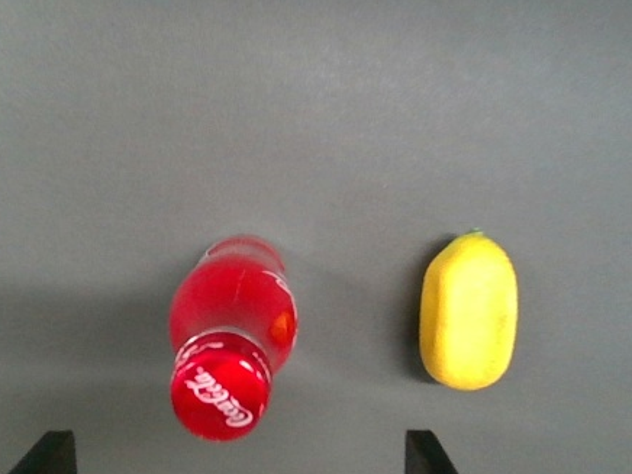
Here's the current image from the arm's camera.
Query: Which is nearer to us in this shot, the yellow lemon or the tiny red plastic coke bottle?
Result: Going with the tiny red plastic coke bottle.
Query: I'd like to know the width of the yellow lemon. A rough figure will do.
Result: About 50 millimeters, judging by the image.
